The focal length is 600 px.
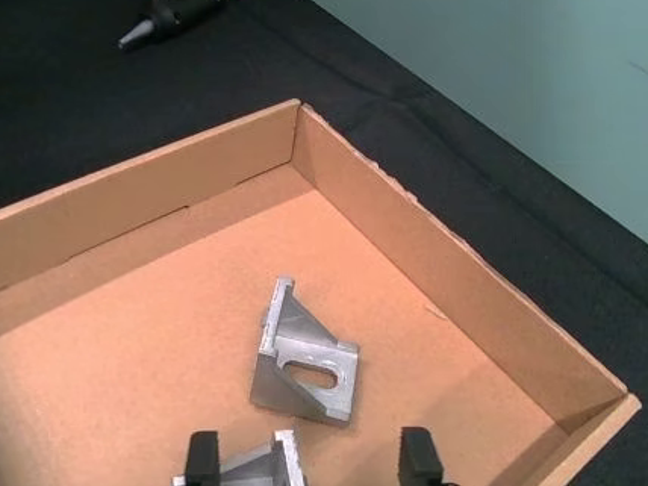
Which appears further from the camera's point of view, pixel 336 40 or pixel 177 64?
pixel 336 40

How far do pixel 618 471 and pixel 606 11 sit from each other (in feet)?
1.505

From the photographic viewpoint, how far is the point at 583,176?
2.143 feet

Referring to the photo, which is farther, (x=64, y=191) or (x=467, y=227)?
(x=467, y=227)

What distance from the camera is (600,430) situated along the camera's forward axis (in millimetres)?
210

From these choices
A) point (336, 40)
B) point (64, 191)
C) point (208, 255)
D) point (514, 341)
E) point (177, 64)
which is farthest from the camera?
point (336, 40)

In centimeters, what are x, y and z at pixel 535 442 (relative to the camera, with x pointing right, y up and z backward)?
(8.4, -8.1, -24.8)

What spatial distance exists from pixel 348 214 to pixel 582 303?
4.78 inches

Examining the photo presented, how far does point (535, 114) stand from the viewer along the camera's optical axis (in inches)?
26.14

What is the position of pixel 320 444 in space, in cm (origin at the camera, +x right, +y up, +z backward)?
(-0.2, -7.7, -23.0)

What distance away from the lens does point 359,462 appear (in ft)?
0.748

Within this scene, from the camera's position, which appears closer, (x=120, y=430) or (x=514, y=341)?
(x=120, y=430)

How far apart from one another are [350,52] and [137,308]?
0.244 meters

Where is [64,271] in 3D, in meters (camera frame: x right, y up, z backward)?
(-0.115, -0.013, -0.255)

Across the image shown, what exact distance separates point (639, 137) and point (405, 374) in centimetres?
45.3

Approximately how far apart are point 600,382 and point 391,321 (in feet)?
0.279

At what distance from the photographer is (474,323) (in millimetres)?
269

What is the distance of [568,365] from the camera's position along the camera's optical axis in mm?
241

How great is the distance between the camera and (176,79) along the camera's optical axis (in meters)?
0.360

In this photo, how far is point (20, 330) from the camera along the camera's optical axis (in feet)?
0.766

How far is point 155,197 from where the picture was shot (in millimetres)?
272

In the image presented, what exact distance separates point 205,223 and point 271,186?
44 millimetres

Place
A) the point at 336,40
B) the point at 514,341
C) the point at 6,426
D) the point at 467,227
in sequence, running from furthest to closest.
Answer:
1. the point at 336,40
2. the point at 467,227
3. the point at 514,341
4. the point at 6,426
